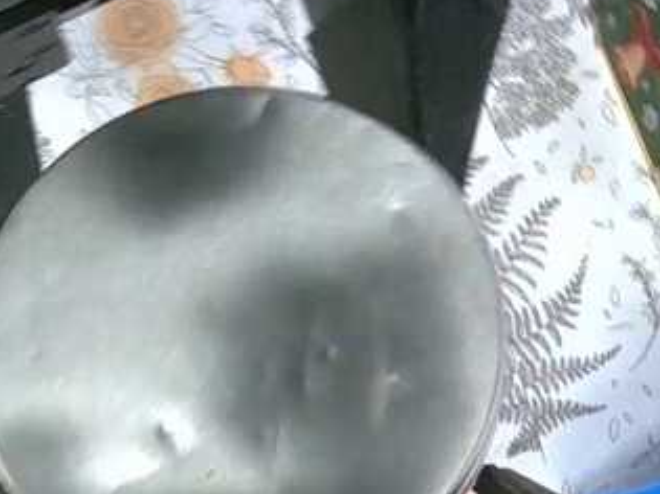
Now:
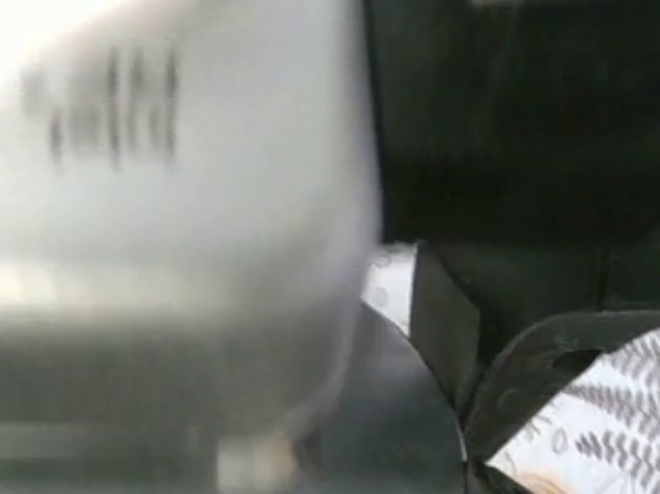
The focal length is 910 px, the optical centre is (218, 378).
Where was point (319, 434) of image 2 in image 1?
hidden
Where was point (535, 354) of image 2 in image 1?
moved
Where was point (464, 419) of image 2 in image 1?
hidden
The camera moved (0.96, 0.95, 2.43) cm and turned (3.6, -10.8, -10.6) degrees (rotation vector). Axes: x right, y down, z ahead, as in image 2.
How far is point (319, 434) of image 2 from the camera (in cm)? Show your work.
In image 1: hidden, so can't triangulate
Depth by eye ≈ 14.8 cm
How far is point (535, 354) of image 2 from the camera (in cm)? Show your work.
In image 1: it moved, so can't triangulate
Depth by eye ≈ 13.4 cm
